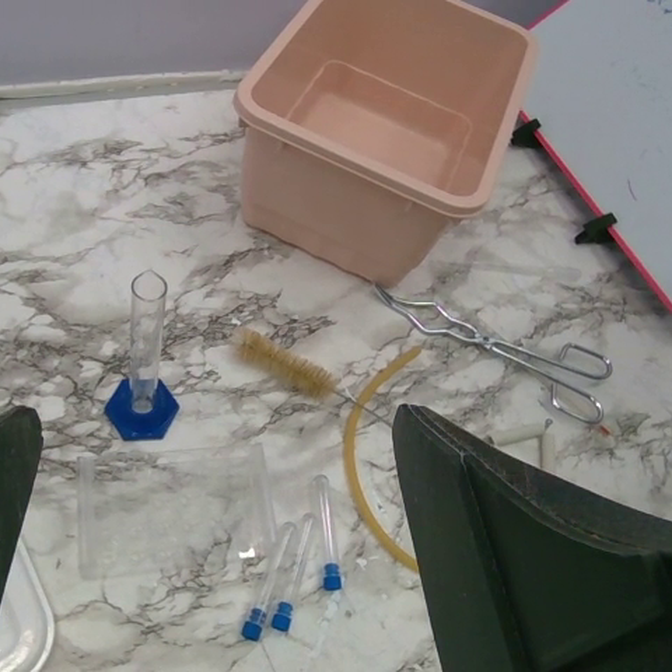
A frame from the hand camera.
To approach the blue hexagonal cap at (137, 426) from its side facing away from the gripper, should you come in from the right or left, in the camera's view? left
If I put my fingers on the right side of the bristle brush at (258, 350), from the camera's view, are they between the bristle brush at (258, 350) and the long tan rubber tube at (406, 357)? yes
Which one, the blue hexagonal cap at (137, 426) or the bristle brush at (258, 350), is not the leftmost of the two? the bristle brush
